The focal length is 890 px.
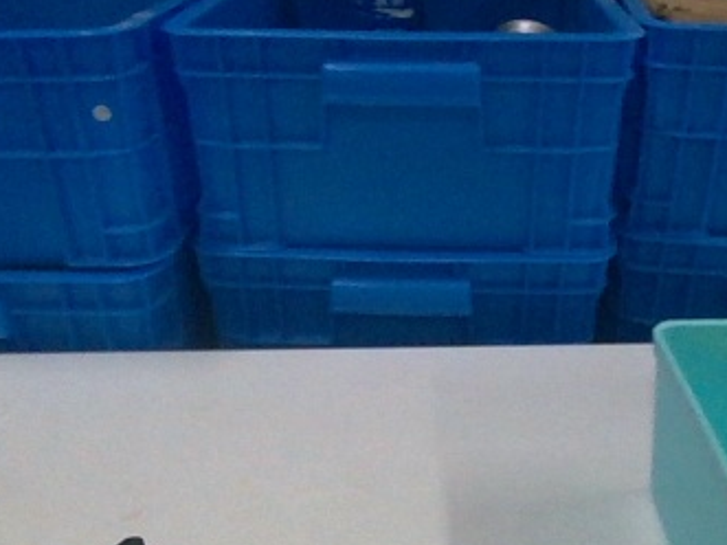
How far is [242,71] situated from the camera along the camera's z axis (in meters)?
0.606

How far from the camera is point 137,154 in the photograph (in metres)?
0.607

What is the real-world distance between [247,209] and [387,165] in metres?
0.107

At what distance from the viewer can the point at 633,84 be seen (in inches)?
25.35

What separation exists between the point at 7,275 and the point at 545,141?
1.242 feet

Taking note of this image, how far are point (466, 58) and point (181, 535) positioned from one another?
342 mm

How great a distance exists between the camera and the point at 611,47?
0.579 meters

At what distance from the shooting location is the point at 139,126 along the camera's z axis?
1.985 feet

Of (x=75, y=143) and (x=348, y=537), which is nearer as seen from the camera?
(x=348, y=537)

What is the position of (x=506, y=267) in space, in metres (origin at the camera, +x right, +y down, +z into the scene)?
(0.105, -0.004, 0.646)

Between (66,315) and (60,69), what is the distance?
0.170 meters

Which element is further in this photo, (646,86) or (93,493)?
(646,86)

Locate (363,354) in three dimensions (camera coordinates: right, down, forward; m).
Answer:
(0.001, 0.058, 0.624)

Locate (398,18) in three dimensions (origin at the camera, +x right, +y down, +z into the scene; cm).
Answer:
(3.6, -24.8, 89.7)

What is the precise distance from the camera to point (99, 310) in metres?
0.639

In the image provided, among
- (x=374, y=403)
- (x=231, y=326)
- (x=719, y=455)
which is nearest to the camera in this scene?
(x=719, y=455)

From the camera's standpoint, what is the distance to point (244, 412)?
56.8 centimetres

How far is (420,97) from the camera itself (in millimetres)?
587

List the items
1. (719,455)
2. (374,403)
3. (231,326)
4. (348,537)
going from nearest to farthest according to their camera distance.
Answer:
1. (719,455)
2. (348,537)
3. (374,403)
4. (231,326)

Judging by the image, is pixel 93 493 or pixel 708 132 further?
pixel 708 132

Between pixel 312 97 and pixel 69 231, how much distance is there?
187 mm

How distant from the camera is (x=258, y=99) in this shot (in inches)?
24.18

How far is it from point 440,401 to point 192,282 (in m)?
0.229
